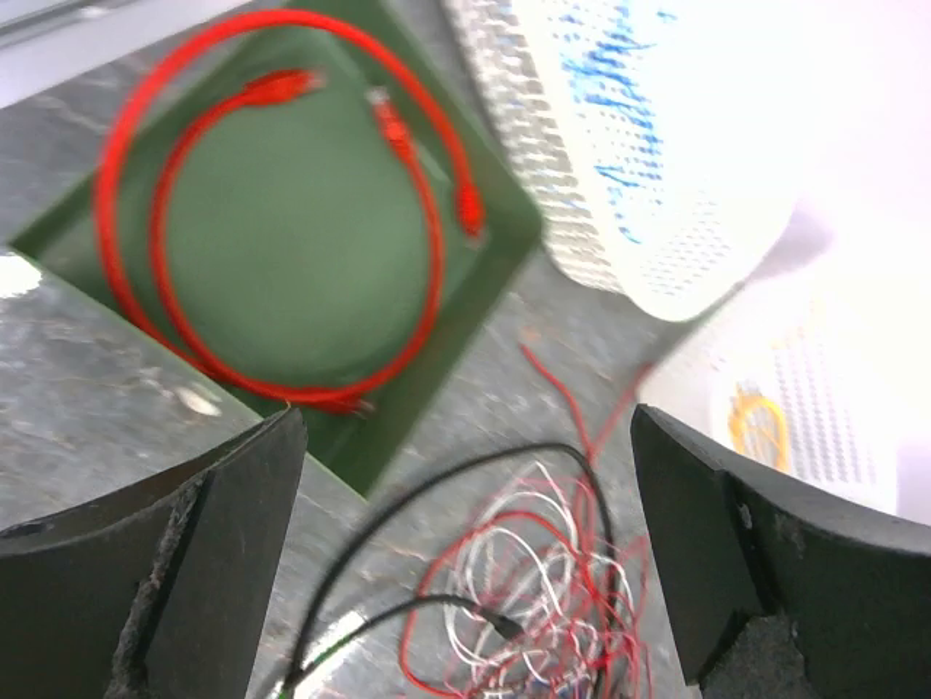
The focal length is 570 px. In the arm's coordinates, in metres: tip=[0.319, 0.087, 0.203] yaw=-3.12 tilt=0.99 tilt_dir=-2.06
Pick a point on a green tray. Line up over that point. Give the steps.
Green tray: pixel (298, 239)
Spot straight below the gripper: (255, 368)
Offset right in the picture: about 0.025 m
Offset up in the picture: about 0.070 m
Picture right, in the arm's axes = (cos(yaw), sin(yaw)) = (cos(-3.12), sin(-3.12)) = (-1.000, -0.022)
Picture up, in the arm's axes = (-sin(yaw), cos(yaw)) = (0.022, -1.000)
Move = offset right * picture right + offset up * picture up = 0.025 * (-1.000, -0.022) + 0.070 * (0.022, -1.000) = (-0.023, -0.071) m
Goal = tip + move = (0.319, 0.087) + (-0.023, -0.071) = (0.296, 0.016) m
Length of the move = sqrt((-0.023)^2 + (-0.071)^2) = 0.075 m
Lined up to begin with (within 0.02 m)? 0.075 >= 0.02, so no
